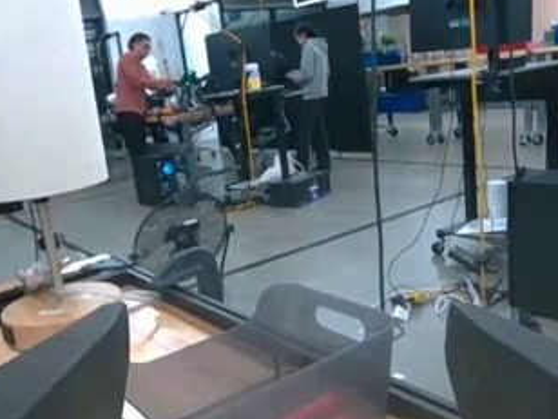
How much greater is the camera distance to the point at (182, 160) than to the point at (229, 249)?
around 0.9 m

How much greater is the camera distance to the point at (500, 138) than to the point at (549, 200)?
around 1.4 m

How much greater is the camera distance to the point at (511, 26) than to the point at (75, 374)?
around 2.4 m

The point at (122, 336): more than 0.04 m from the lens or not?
yes

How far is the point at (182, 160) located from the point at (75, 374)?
around 4.6 m

